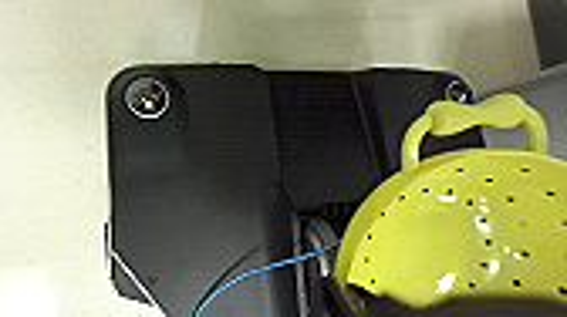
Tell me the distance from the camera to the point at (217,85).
44.6 cm
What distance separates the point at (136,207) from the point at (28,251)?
39.0 cm
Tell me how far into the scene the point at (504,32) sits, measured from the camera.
106.7 cm
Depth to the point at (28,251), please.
59.7 cm
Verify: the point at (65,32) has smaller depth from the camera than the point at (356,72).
nope
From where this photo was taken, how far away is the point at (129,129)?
40.3 cm
